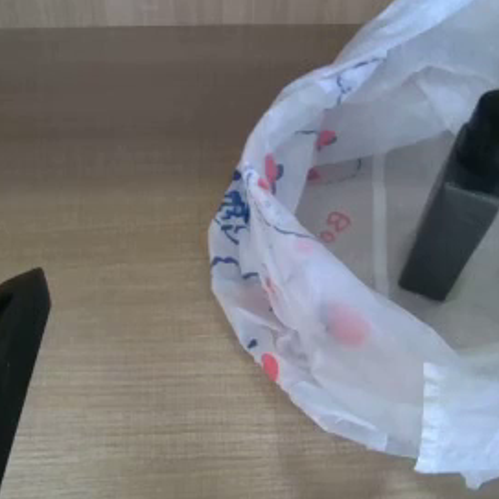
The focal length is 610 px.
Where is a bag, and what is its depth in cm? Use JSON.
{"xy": [411, 372], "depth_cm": 27.7}
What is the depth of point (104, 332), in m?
0.362
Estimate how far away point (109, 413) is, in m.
0.333
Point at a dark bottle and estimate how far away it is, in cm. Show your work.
Location: (472, 183)
Endpoints: (436, 180), (497, 207)
Size in the image = sqrt((497 - 436)^2 + (207 - 180)^2) = 67 px
Actual size ≈ 3.3 cm
Distance from the camera = focal length * actual size / size in the image = 610 * 3.3 / 67 = 30.0 cm
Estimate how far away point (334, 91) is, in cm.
38.7
